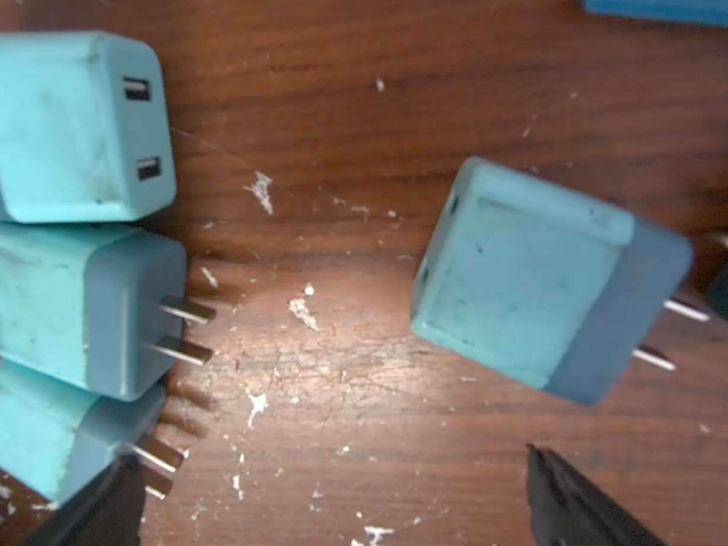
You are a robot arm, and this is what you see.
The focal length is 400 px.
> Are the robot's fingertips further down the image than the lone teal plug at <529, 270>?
Yes.
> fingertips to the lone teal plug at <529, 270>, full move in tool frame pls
Right: 45 mm, then up: 46 mm, then forward: 13 mm.
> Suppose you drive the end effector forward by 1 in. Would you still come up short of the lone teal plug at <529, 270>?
No.
